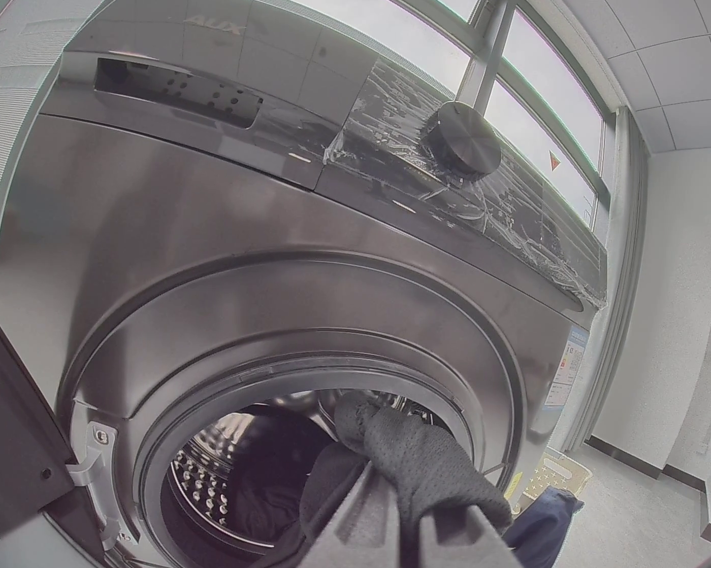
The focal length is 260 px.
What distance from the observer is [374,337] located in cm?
18.1

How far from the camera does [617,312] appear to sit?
1.295 metres

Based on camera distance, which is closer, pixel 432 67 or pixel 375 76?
pixel 375 76

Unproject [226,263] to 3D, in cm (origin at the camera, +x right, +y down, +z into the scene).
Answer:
(-7.3, -1.2, 14.5)

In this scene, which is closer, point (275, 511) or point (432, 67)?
point (275, 511)

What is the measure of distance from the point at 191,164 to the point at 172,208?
0.083 feet

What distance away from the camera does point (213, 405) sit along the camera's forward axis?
0.146m

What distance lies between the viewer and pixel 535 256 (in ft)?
0.653

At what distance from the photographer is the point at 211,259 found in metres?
0.141

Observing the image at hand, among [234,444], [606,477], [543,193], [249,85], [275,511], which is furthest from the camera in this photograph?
[606,477]

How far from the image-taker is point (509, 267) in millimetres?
195

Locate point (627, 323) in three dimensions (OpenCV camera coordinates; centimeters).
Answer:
(214.9, 27.6, 141.0)

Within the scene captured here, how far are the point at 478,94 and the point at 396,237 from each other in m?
1.169

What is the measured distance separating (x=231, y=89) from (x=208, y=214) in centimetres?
7.0

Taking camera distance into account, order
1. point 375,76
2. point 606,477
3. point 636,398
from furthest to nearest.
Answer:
point 636,398, point 606,477, point 375,76

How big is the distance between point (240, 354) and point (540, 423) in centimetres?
32.9

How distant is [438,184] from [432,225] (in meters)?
0.028

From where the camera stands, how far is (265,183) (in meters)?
0.142

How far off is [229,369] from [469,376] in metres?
0.188

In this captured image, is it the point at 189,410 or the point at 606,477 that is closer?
the point at 189,410

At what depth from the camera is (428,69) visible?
97.3cm

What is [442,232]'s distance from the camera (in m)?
0.174

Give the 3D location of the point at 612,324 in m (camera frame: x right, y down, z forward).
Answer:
(1.748, 0.252, 1.272)
